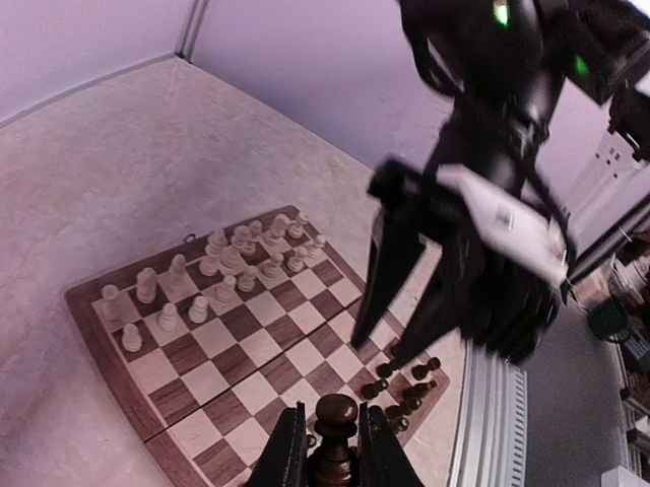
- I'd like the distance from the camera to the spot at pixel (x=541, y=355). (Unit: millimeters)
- 523 mm
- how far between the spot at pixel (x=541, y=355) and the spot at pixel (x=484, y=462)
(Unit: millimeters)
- 267 mm
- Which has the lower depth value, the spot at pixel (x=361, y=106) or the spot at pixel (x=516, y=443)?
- the spot at pixel (x=516, y=443)
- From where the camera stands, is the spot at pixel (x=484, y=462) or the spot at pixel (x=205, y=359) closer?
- the spot at pixel (x=205, y=359)
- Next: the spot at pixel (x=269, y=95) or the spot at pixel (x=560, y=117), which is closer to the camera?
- the spot at pixel (x=560, y=117)
